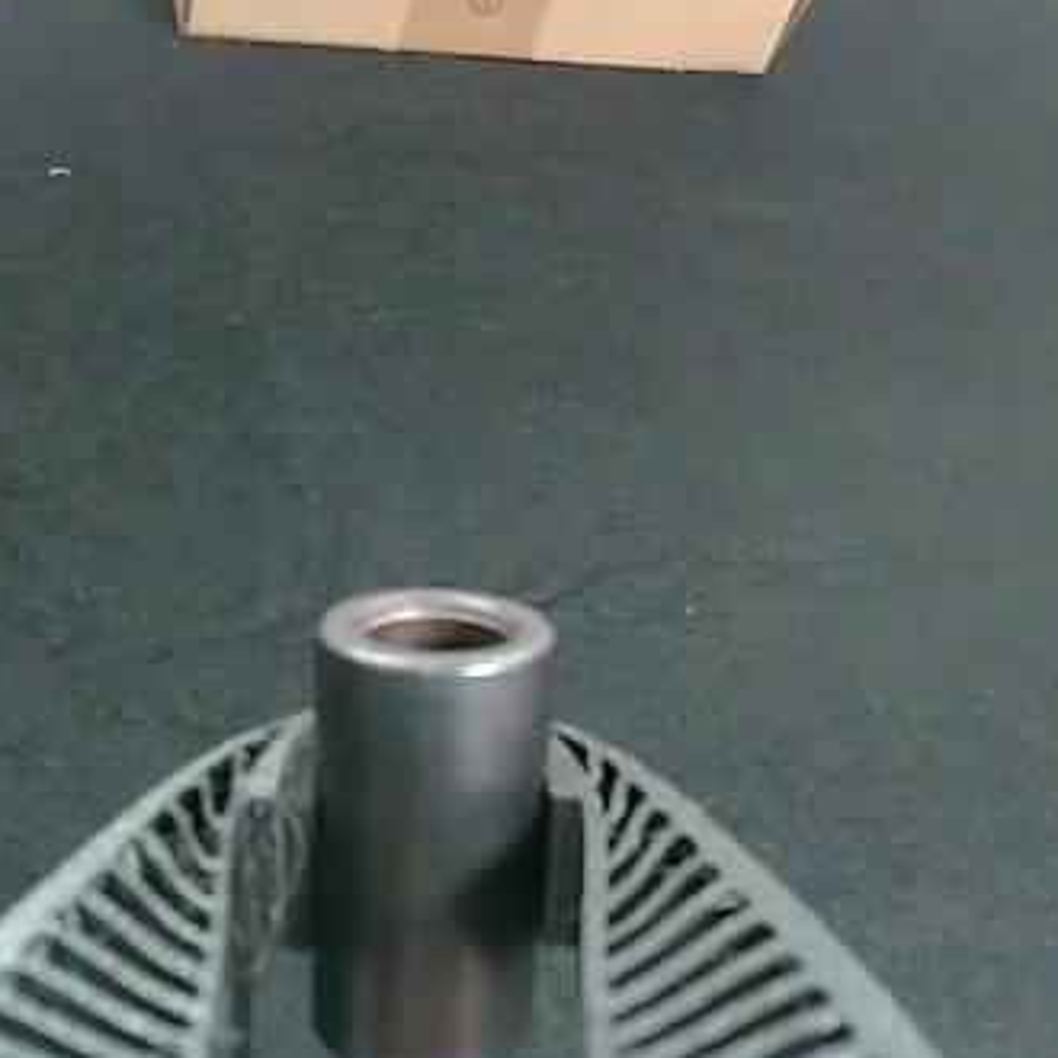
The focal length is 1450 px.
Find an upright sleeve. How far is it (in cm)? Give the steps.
Location: (434, 729)
Edge pixels: (319, 828), (547, 838)
Size in the image = √((547 - 319)² + (838 - 828)²) = 228 px
Real size ≈ 1.9 cm
Depth = focal length × real size / size in the image = 1450 × 1.9 / 228 = 12.1 cm
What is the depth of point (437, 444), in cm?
34.4
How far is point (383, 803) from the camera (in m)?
0.118
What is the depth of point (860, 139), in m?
0.467
